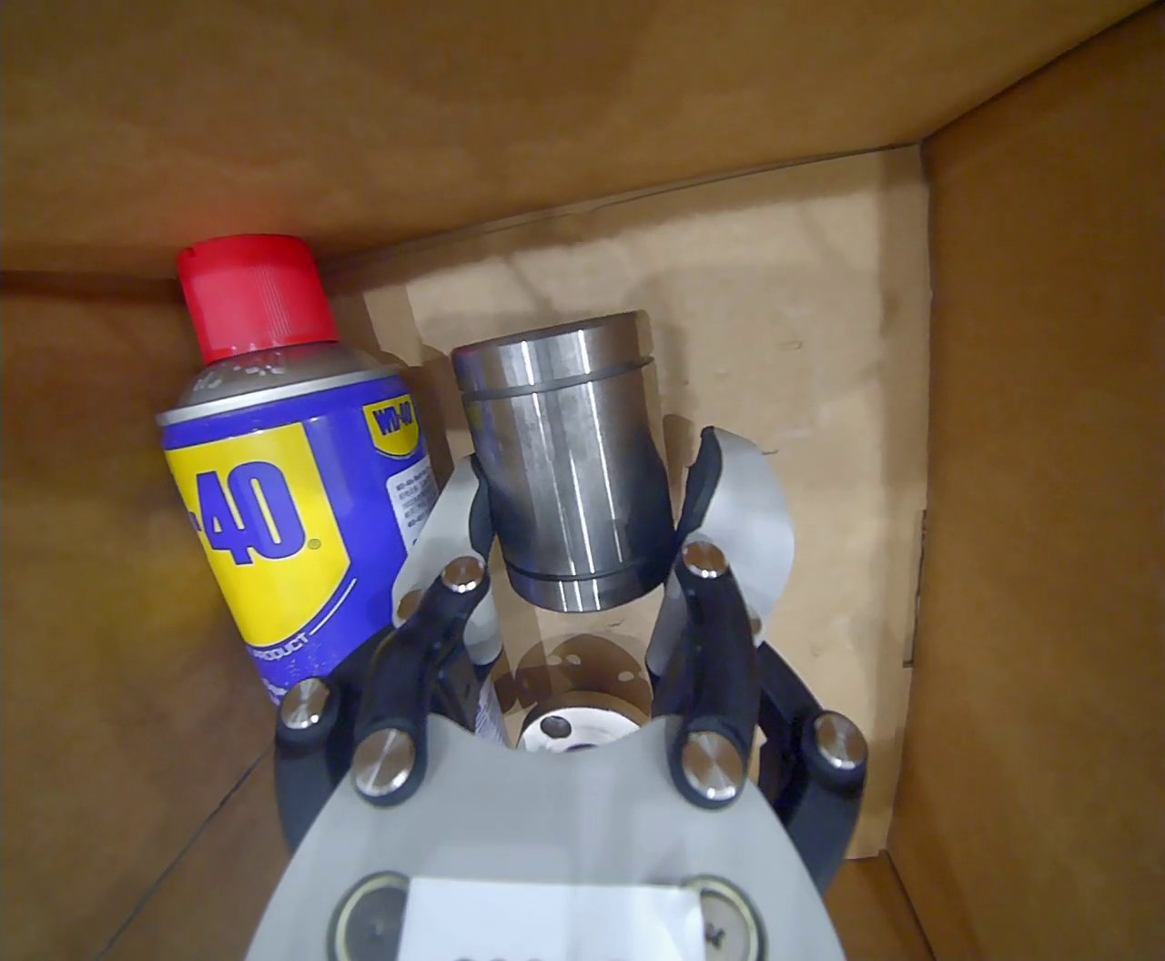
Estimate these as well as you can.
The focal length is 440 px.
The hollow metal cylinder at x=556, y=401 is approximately 43 mm in width.
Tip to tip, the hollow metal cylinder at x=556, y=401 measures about 66 mm.
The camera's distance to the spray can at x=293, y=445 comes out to 98 mm.
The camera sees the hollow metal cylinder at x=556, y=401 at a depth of 93 mm.
